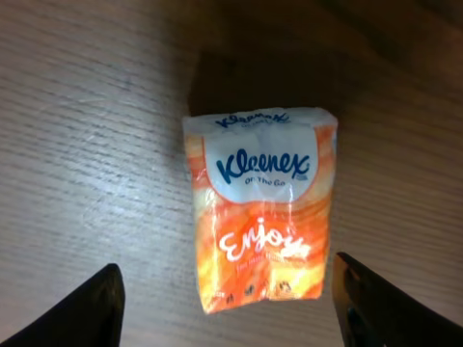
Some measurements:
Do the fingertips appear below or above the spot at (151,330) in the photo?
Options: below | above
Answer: above
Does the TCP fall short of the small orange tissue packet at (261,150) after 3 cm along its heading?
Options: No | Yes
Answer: No
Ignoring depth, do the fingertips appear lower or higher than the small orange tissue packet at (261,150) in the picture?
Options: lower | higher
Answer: lower
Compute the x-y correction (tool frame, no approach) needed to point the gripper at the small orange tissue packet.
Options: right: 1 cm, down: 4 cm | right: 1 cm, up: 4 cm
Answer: right: 1 cm, up: 4 cm
